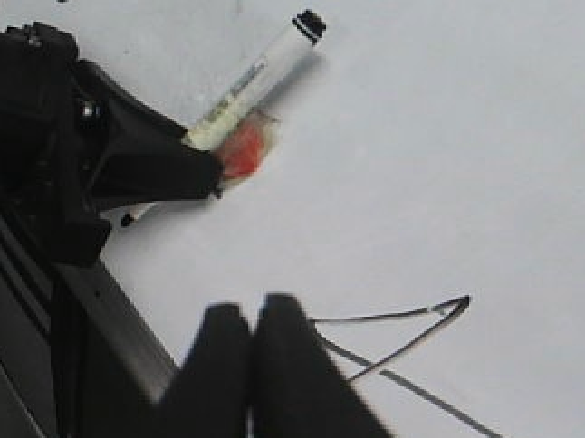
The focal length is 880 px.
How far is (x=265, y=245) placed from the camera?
1.352ft

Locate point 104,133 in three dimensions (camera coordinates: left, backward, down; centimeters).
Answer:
(7.9, -36.8, -3.6)

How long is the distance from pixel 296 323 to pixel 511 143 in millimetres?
284

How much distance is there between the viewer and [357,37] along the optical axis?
0.415m

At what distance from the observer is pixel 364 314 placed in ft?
1.262

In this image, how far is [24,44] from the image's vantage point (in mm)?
342

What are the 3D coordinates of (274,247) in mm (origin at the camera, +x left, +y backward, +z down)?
(8, -410, 13)

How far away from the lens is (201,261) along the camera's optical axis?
0.425m

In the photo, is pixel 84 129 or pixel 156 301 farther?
pixel 156 301

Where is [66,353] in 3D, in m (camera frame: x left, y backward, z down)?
(0.166, -0.661, 0.098)

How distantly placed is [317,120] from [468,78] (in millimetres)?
72

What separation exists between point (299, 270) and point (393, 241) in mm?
46

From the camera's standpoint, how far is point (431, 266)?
14.80 inches

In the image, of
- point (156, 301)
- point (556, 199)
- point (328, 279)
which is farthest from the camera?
point (156, 301)

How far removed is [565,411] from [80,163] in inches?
8.23

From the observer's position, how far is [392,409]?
37.2 cm

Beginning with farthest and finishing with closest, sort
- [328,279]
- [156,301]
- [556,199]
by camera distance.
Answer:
[156,301] > [328,279] > [556,199]

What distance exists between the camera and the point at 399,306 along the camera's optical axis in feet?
1.243

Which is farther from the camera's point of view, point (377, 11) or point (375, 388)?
point (377, 11)

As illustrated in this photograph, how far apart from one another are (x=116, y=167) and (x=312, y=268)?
0.098 m

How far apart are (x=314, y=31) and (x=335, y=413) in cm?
34.4

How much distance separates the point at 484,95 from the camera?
38.1 cm
